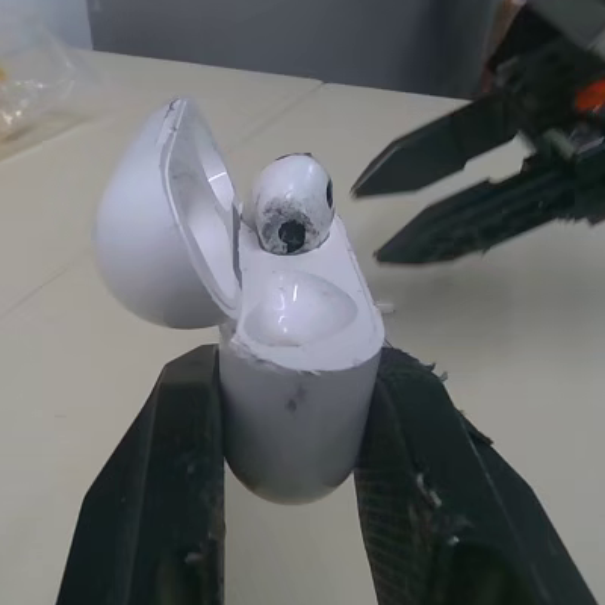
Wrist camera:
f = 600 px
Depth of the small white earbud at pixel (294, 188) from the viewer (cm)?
roughly 8.1 cm

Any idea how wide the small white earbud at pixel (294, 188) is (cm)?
roughly 1.2 cm

